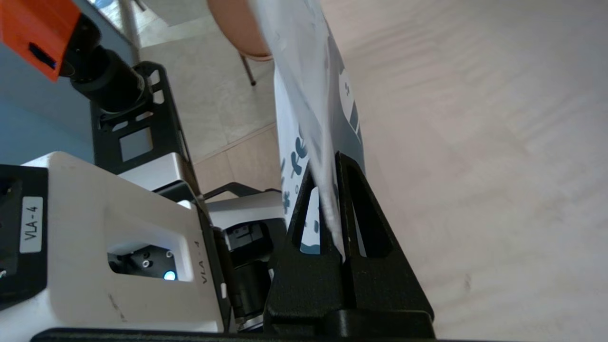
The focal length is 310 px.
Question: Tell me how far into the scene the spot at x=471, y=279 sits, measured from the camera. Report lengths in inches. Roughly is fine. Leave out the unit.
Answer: 8

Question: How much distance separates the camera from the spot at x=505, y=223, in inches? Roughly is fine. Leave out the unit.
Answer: 8

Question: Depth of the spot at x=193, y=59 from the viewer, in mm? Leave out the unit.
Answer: 1497

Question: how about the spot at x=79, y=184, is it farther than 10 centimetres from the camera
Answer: yes

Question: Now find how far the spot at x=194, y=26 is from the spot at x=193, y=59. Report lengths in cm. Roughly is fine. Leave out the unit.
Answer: 22

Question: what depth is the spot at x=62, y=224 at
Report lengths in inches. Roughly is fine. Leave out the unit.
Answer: 9

